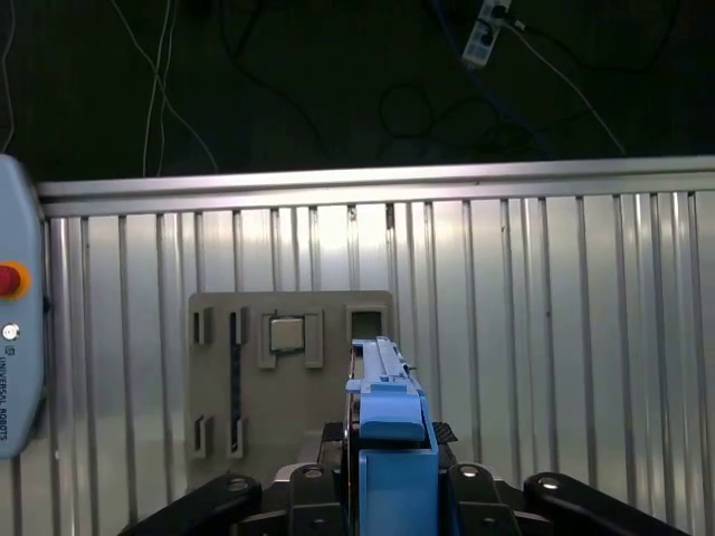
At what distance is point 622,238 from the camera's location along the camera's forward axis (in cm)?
46.5

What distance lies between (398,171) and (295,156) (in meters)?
0.89

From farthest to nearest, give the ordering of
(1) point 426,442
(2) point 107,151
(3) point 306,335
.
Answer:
(2) point 107,151 > (3) point 306,335 > (1) point 426,442

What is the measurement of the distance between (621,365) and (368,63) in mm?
1125

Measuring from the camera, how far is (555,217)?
1.524 ft

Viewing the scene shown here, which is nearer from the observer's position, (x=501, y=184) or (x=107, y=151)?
(x=501, y=184)

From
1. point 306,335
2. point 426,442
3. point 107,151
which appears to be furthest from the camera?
point 107,151

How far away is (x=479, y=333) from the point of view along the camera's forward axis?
462 millimetres

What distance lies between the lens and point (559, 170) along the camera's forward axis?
46.1 centimetres

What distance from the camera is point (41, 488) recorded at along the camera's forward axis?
1.494 ft

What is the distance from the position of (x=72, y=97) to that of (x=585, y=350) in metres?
1.50

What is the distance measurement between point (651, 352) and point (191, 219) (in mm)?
503

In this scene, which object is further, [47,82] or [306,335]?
[47,82]

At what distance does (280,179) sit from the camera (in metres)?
0.46

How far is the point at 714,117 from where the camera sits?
51.58 inches

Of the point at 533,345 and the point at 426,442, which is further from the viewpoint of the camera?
the point at 533,345

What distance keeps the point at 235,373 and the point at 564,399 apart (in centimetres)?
34.0

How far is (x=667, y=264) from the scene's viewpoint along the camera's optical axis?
0.47 m

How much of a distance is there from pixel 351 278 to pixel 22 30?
1.49m

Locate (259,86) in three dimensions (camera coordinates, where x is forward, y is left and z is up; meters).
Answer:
(1.297, 0.279, 0.548)

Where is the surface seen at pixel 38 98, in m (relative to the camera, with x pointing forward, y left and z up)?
(1.301, 0.938, 0.517)

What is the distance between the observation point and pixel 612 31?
1.31 meters

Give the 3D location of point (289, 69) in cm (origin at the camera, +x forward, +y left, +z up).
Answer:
(129.7, 19.0, 59.7)
